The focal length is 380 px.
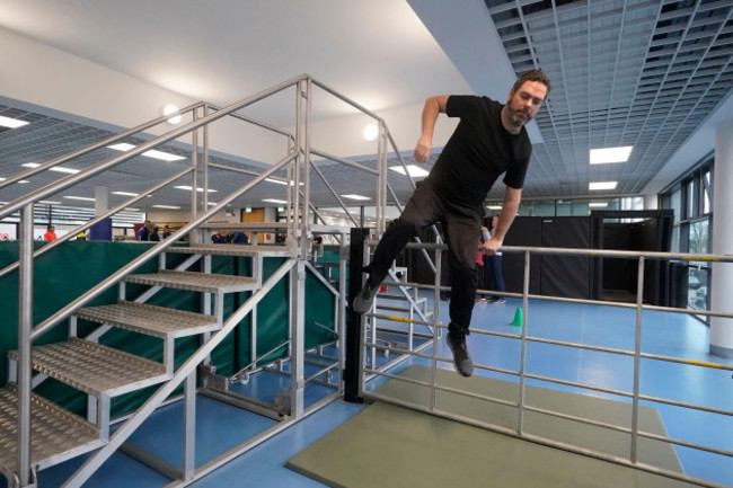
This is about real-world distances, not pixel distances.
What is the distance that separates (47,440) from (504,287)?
874 centimetres

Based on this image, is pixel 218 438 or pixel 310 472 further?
pixel 218 438

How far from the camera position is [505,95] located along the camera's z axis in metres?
4.21

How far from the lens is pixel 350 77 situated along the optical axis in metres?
5.29

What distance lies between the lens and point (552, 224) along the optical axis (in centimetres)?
887

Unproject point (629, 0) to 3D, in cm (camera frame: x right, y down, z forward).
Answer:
(175, -162, 256)

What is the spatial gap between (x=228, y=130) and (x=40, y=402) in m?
5.70

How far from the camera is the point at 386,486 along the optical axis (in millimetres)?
2035

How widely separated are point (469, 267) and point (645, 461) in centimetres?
158

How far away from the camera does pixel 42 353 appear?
227 centimetres

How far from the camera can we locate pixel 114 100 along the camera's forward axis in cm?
531

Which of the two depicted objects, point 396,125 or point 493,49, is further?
point 396,125

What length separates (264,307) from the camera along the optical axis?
3887 millimetres

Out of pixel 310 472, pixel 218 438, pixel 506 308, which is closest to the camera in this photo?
pixel 310 472

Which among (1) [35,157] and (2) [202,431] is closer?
(2) [202,431]

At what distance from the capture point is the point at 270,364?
396 centimetres

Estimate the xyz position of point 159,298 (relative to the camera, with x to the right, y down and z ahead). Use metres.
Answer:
(-1.63, 0.43, 3.03)

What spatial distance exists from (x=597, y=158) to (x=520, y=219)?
2.12 m

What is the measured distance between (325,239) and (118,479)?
46.2 feet

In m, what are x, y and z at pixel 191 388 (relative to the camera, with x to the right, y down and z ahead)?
(-0.97, 0.80, 2.14)

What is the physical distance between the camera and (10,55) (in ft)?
14.2

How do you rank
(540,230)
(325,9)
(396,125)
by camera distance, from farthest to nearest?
1. (540,230)
2. (396,125)
3. (325,9)

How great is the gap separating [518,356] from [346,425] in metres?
2.48
